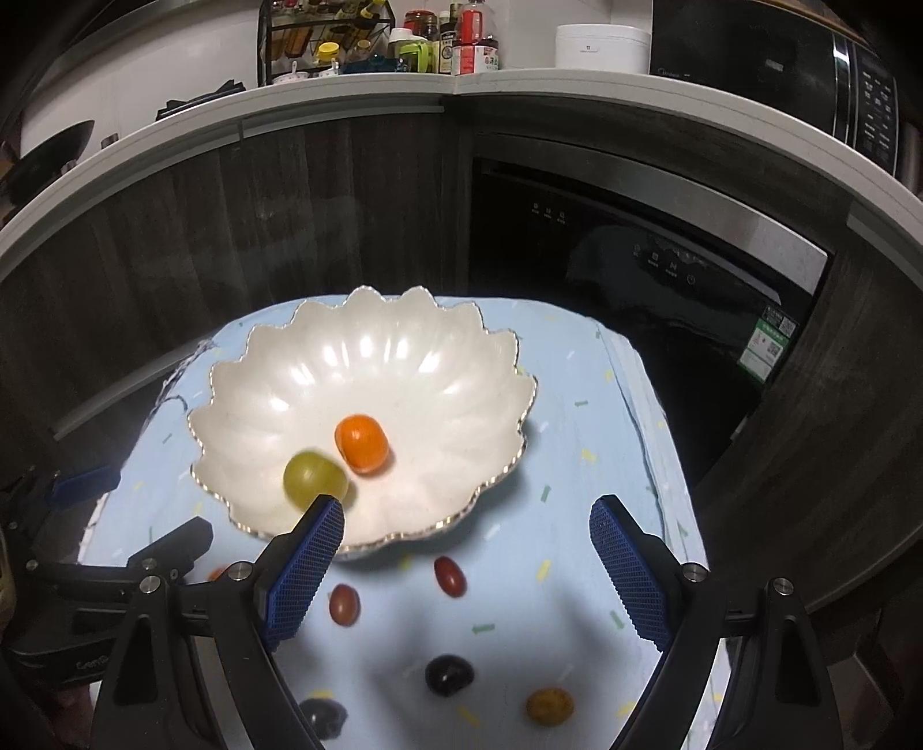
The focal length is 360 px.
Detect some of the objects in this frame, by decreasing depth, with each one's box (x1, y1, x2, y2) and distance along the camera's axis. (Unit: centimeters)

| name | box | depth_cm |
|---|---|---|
| white scalloped bowl | [189, 287, 536, 557] | 33.0 |
| black built-in oven | [469, 137, 827, 487] | 32.8 |
| green round fruit | [283, 451, 349, 512] | 21.9 |

